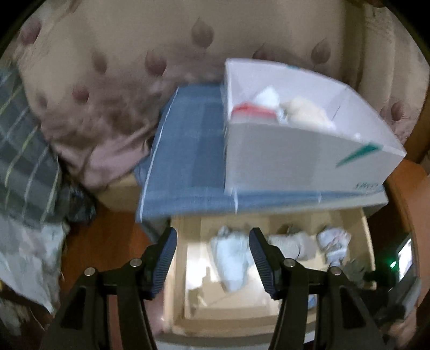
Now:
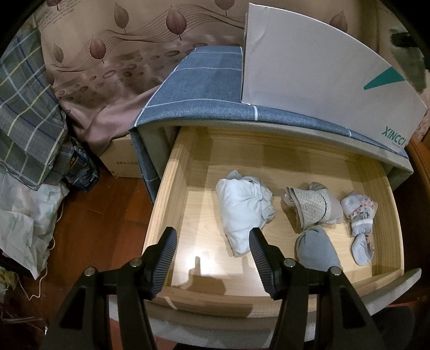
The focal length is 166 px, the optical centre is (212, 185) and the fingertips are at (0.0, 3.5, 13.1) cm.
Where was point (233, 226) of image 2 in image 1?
[226, 273]
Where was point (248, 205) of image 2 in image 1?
[237, 256]
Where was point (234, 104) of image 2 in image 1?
[219, 198]
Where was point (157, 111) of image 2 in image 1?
[157, 205]
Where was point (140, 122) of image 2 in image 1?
[145, 216]
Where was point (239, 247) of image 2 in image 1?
[232, 286]
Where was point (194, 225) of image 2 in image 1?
[195, 272]
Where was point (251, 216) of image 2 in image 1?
[239, 264]
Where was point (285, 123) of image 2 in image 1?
[261, 207]
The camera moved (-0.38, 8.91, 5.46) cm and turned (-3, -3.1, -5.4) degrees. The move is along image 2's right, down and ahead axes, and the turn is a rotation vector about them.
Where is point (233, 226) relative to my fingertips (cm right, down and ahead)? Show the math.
Match in image 1: (226, 273)
Lens distortion: too large to triangulate
Depth ≈ 20.7 cm
Right of the camera ≈ 2.7 cm
Down from the camera ≈ 5.3 cm
From the fingertips = (right, down, depth) − fingertips = (2.7, 5.3, 20.7) − (0.0, 3.5, 13.1) = (2.7, 1.8, 7.6) cm
Is that point where the fingertips would close? no
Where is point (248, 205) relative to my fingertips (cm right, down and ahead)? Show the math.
Match in image 1: (237, 256)
Lens distortion: too large to triangulate
Depth ≈ 21.4 cm
Right of the camera ≈ 4.8 cm
Down from the camera ≈ 2.7 cm
From the fingertips = (right, down, depth) − fingertips = (4.8, 2.7, 21.4) − (0.0, 3.5, 13.1) = (4.8, -0.8, 8.3) cm
Is that point where the fingertips would close? no
